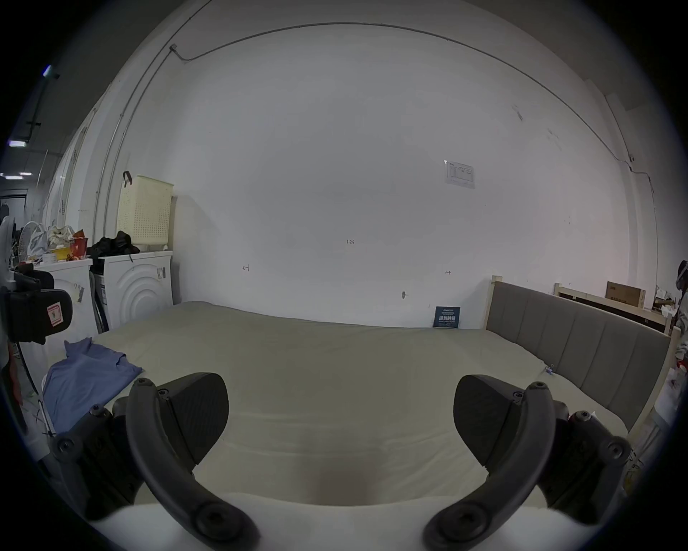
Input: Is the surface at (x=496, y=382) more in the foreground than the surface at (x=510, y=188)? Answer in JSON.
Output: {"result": true}
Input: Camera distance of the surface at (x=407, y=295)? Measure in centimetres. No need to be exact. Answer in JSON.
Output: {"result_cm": 116}
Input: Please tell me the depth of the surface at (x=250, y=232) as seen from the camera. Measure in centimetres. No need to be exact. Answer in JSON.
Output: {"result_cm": 115}
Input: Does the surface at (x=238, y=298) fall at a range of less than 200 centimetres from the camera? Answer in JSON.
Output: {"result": true}
